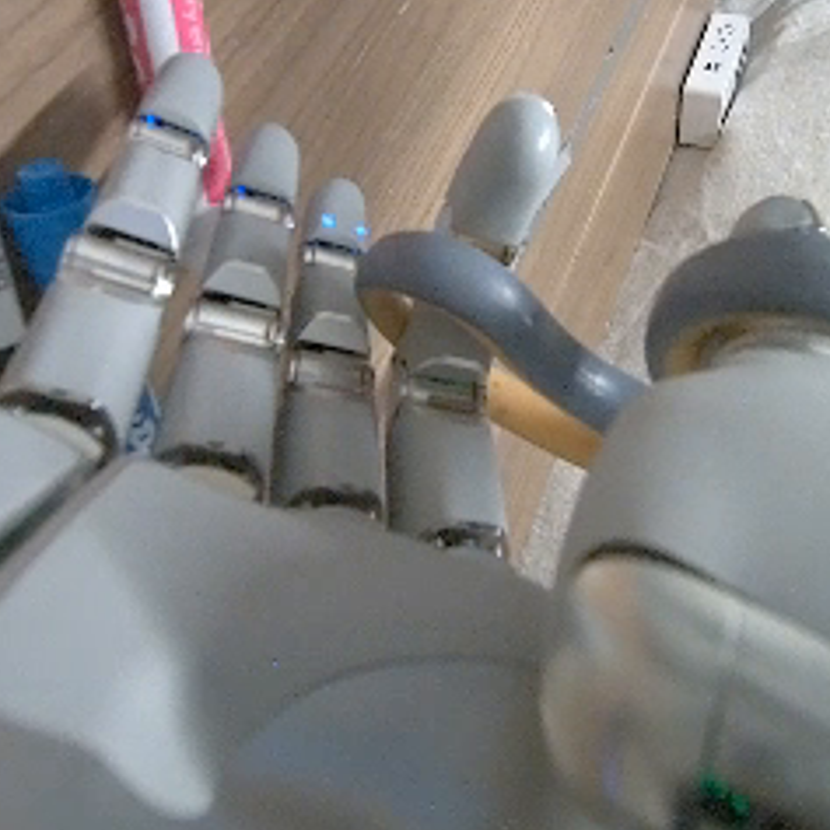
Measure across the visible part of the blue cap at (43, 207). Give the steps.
Actual size ~ 1.9 cm
Endpoints: (18, 252), (65, 170)
Size in pixels = sqrt((65 - 18)**2 + (252 - 170)**2) = 95 px
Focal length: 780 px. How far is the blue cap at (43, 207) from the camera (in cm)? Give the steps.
Distance from the camera = focal length * actual size / size in pixels = 780 * 1.9 / 95 = 15.6 cm
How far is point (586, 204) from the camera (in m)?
0.592
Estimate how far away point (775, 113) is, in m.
0.847
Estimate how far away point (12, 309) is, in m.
0.161
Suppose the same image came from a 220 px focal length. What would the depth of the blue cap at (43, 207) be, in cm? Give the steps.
Distance from the camera = focal length * actual size / size in pixels = 220 * 1.9 / 95 = 4.4 cm
